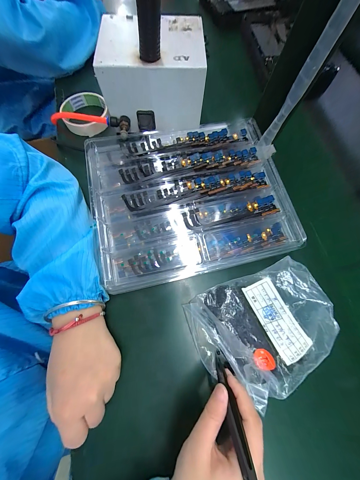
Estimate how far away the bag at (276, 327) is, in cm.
20.8
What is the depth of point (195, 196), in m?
0.246
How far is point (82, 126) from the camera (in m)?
0.316
